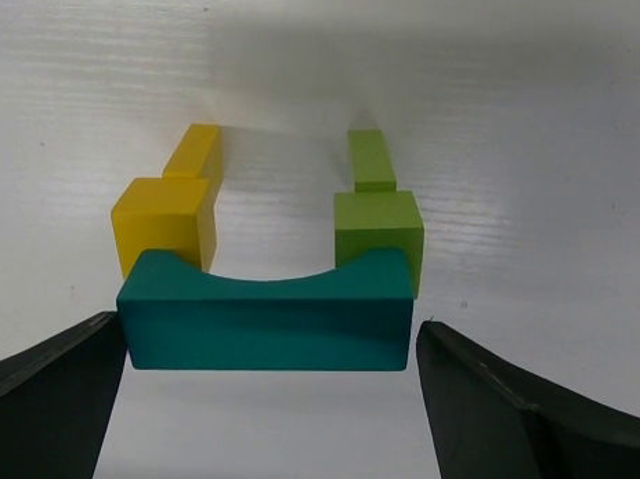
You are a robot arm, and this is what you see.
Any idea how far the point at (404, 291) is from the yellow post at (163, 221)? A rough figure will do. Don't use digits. seventy millimetres
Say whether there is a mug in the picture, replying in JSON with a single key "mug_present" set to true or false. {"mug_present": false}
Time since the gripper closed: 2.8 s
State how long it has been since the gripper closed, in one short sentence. It has been 2.8 seconds since the gripper closed.
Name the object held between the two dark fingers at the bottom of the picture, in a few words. a teal block with a curved cutout
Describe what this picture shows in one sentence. A gripper with two dark fingers holds a teal block with a curved cutout next to yellow and green blocks on a pale surface.
